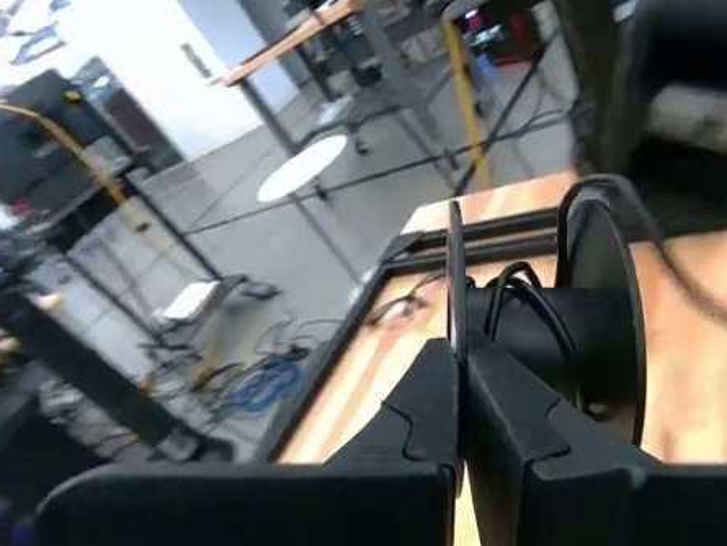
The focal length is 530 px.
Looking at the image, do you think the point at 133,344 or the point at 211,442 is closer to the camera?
the point at 211,442

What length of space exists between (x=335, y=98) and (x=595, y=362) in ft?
11.826

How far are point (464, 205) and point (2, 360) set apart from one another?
1.958 metres

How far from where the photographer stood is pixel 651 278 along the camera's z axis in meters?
0.510

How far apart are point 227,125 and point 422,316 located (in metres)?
5.126

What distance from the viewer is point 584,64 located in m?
0.437

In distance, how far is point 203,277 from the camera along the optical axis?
3258 mm

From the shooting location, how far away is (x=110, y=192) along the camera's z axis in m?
2.591

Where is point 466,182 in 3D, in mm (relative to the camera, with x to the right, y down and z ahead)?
(526, -459, 2654)

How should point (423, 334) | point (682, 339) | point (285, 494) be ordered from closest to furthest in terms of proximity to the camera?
point (285, 494) < point (682, 339) < point (423, 334)

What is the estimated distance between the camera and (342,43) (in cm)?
331.1

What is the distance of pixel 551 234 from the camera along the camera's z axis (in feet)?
2.078

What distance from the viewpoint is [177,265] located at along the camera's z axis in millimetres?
3453

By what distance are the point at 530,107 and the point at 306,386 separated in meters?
2.640

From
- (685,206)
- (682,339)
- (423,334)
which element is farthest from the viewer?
(423,334)

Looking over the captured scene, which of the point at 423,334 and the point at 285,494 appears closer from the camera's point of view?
the point at 285,494

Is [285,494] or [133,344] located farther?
[133,344]

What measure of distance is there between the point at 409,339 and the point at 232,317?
2462mm

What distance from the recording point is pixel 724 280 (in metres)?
0.457

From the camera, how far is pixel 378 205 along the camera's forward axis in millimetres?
3048

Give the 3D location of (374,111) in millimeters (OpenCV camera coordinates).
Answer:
(81, -1038, 3418)

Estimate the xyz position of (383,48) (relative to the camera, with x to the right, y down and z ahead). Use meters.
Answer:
(0.107, -1.172, 2.756)

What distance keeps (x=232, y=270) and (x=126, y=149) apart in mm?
1109
